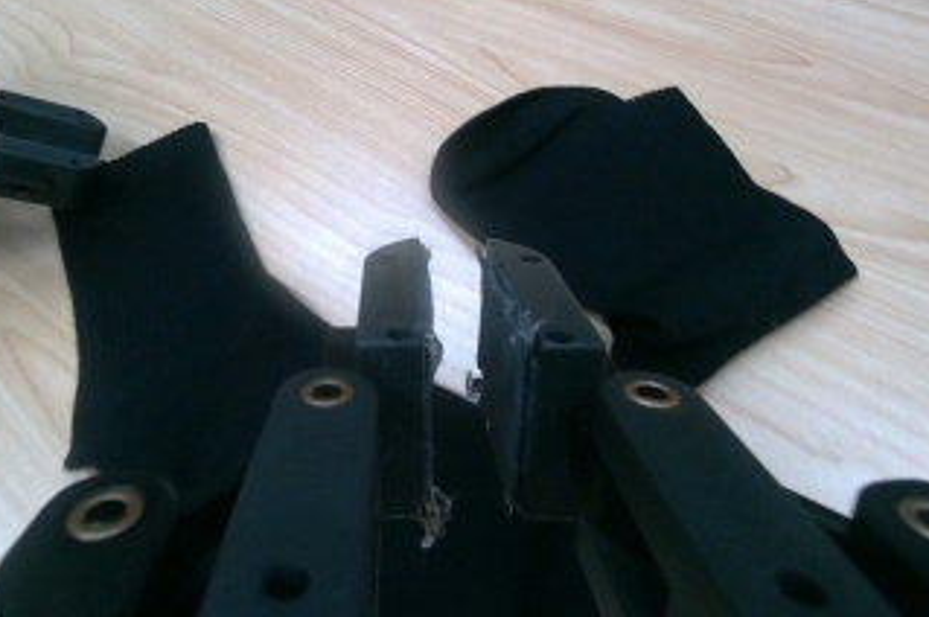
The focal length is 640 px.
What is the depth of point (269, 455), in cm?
6.1
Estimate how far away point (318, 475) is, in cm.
5.9
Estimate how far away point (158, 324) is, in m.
0.230
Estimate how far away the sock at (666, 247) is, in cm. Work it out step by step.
Real size ≈ 12.6 cm
Endpoints: (507, 100), (762, 335)
Size in pixels = √((762 − 507)² + (335 − 100)²) = 347 px
Distance from the camera = focal length × real size ÷ size in pixels = 640 × 12.6 ÷ 347 = 23.2 cm
